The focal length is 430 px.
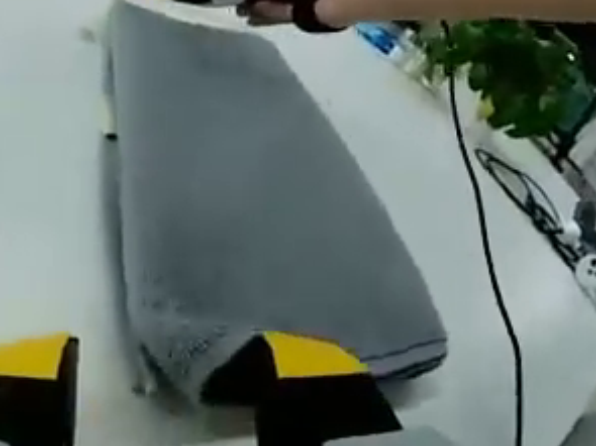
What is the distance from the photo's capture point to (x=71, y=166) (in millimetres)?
193

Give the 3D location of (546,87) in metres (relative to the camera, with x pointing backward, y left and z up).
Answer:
(-0.695, -0.495, 0.220)

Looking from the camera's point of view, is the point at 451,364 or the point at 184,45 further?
the point at 184,45

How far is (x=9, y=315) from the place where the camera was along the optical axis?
12.8 centimetres

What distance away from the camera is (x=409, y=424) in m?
0.210

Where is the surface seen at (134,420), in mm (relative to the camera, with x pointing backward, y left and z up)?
(-134, 53, -73)

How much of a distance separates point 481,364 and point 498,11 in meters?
0.239

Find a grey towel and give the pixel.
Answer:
(249, 208)

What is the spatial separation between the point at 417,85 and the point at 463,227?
54.2cm

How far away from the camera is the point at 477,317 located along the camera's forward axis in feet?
1.086

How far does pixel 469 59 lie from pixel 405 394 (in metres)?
0.719

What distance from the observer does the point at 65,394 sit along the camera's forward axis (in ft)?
0.246

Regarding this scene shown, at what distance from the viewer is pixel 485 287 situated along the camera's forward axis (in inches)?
14.88

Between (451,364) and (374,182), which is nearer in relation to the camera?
(451,364)

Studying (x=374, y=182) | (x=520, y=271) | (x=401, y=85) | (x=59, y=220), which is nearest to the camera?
(x=59, y=220)

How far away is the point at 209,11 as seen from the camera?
19.72 inches

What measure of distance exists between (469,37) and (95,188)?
0.783m

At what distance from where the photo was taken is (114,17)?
307mm
